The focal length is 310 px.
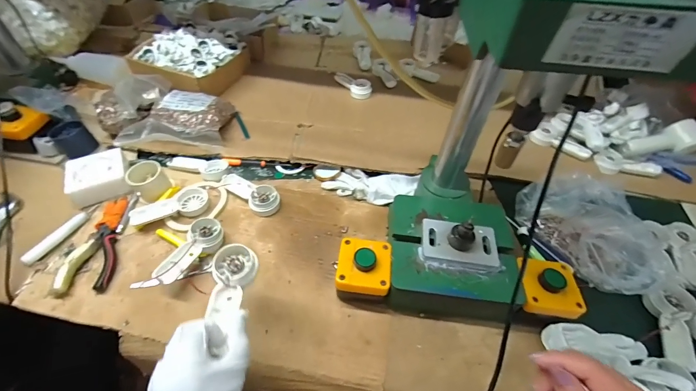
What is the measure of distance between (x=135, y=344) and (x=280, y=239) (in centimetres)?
22.1

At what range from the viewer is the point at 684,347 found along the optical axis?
1.281 feet

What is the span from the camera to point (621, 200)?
1.686 feet

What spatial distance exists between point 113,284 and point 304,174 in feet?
1.080

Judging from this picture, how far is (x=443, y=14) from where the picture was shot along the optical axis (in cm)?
31.6

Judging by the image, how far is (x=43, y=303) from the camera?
16.75 inches

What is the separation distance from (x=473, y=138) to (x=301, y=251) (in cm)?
29.5

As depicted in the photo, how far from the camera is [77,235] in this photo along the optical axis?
47.9 cm

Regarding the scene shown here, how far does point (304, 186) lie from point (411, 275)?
255mm

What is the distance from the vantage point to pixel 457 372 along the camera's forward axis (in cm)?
37.8

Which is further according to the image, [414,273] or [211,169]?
[211,169]

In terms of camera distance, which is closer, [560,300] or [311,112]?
[560,300]

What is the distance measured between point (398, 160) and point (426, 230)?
0.194m

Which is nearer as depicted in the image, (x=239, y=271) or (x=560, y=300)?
(x=239, y=271)

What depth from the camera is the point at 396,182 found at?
0.563 meters

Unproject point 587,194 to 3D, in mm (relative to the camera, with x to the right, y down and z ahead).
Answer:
(401, -1, 528)

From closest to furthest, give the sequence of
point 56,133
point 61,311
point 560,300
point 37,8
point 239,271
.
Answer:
1. point 239,271
2. point 560,300
3. point 61,311
4. point 56,133
5. point 37,8

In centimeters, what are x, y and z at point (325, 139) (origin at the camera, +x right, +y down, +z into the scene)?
(-4.5, -11.2, 62.9)

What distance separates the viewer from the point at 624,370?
0.354 metres

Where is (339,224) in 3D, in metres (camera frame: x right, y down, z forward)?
(-0.014, 0.047, 0.507)

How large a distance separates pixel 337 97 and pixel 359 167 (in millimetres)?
240

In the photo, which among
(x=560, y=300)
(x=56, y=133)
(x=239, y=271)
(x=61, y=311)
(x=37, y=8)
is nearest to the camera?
(x=239, y=271)

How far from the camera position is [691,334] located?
15.95 inches
